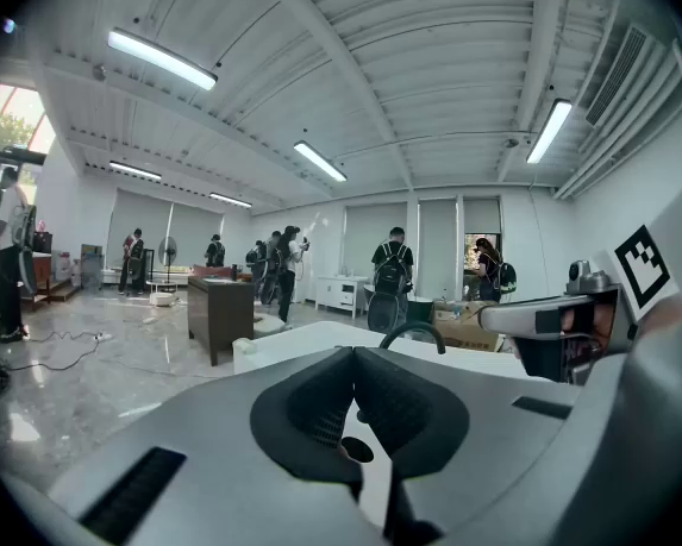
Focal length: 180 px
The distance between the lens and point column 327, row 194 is 4.92 m.
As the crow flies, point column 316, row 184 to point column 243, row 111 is 2.58 m.
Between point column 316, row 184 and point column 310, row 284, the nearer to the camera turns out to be point column 316, row 184.
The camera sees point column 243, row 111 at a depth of 2.04 m.
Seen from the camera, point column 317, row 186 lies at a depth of 4.51 m.
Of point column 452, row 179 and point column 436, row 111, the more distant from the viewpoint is point column 452, row 179.
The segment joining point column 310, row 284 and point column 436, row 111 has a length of 5.29 m.
